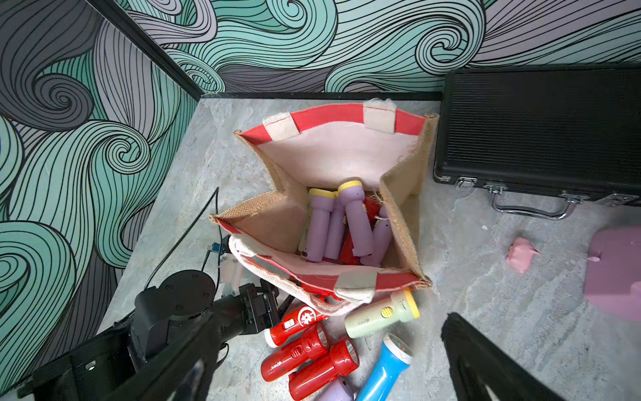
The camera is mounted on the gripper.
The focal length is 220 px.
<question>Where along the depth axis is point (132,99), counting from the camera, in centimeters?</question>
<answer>58.7 cm</answer>
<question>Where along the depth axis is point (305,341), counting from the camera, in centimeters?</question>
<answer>38.0 cm</answer>
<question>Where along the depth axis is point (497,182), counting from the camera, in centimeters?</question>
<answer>37.5 cm</answer>
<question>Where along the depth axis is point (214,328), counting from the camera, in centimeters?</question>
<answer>9.6 cm</answer>
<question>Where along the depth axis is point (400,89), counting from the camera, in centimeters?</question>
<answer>54.8 cm</answer>
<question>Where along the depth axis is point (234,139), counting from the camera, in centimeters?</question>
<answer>61.3 cm</answer>
